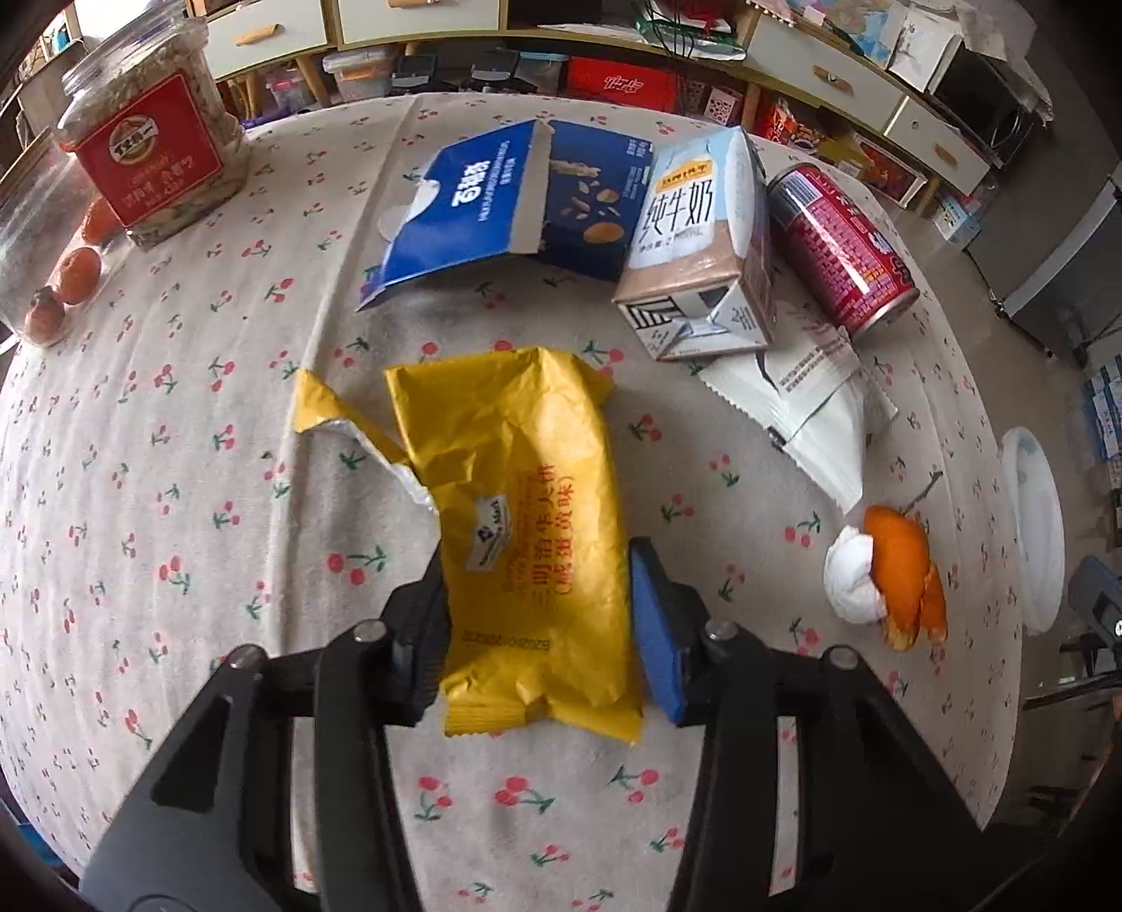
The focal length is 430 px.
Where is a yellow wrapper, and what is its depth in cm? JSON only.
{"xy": [504, 435], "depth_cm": 12.3}
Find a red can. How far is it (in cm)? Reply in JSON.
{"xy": [839, 255], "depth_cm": 14.7}
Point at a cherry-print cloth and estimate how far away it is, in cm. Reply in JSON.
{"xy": [208, 552], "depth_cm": 11.2}
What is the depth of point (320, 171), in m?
0.18
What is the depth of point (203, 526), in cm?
11.5
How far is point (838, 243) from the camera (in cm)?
14.6
